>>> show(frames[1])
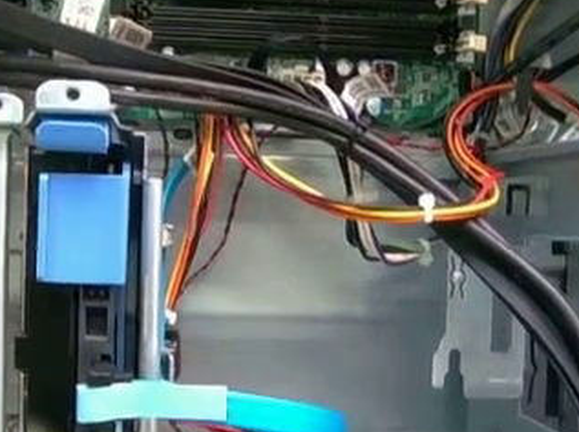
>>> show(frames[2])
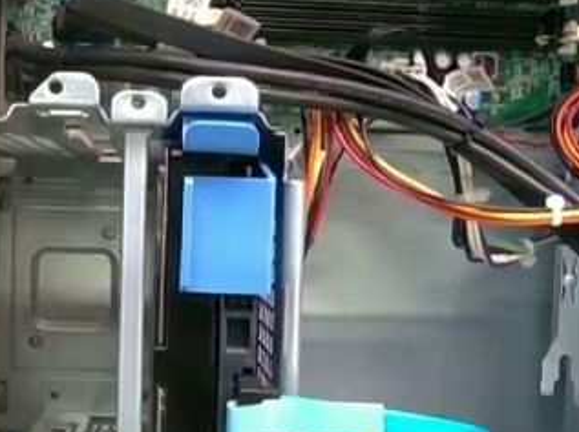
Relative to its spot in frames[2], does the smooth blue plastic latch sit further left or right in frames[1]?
left
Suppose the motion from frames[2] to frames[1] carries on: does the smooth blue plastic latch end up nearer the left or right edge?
left
